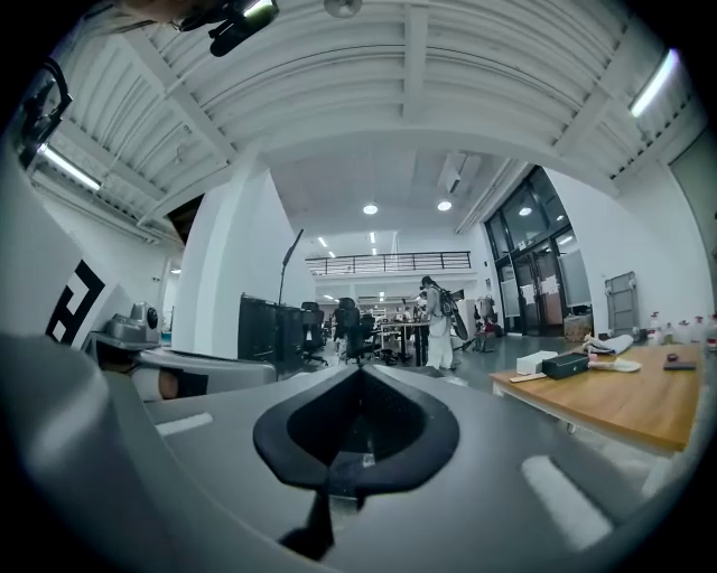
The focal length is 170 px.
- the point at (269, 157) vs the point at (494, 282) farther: The point at (494, 282).
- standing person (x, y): (436, 318)
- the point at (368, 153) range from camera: 449 centimetres.
